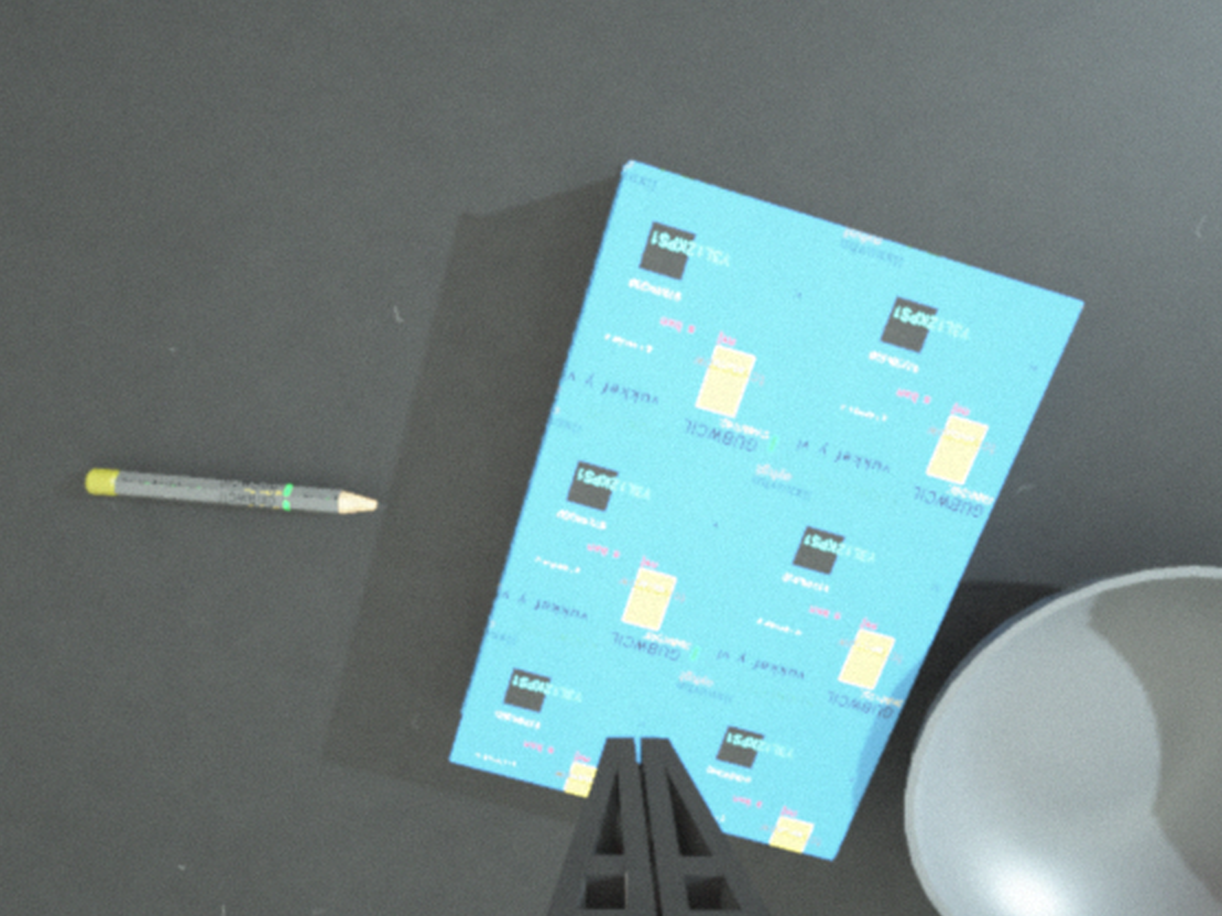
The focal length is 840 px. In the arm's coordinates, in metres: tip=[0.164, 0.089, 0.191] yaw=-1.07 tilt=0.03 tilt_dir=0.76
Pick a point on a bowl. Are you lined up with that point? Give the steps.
Bowl: pixel (1113, 769)
Where the gripper would land: (612, 523)
Gap right in the image ≈ 0.172 m
Gap up in the image ≈ -0.096 m
Image right, in the arm's axes = (cos(yaw), sin(yaw)) = (cos(-1.07), sin(-1.07)) = (0.480, -0.877)
Image up, in the arm's axes = (-sin(yaw), cos(yaw)) = (0.877, 0.480)
Move = gap right × image right + gap up × image up = 0.172 × (0.480, -0.877) + (-0.096) × (0.877, 0.480) = (-0.002, -0.197) m
New position = tip + move = (0.164, 0.089) + (-0.002, -0.197) = (0.162, -0.108) m
Distance to move = √((-0.002)² + (-0.197)²) = 0.197 m
Lined up (within 0.02 m)? 0.197 ≥ 0.02, so no
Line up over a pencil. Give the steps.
Pencil: pixel (225, 492)
Where the gripper would land: (612, 523)
Gap right in the image ≈ -0.119 m
Gap up in the image ≈ 0.002 m
Image right, in the arm's axes = (cos(yaw), sin(yaw)) = (cos(-1.07), sin(-1.07)) = (0.480, -0.877)
Image up, in the arm's axes = (-sin(yaw), cos(yaw)) = (0.877, 0.480)
Move = gap right × image right + gap up × image up = -0.119 × (0.480, -0.877) + 0.002 × (0.877, 0.480) = (-0.055, 0.105) m
New position = tip + move = (0.164, 0.089) + (-0.055, 0.105) = (0.109, 0.194) m
Distance to move = √((-0.055)² + 0.105²) = 0.119 m
Lined up before moving (within 0.02 m)? 0.119 ≥ 0.02, so no
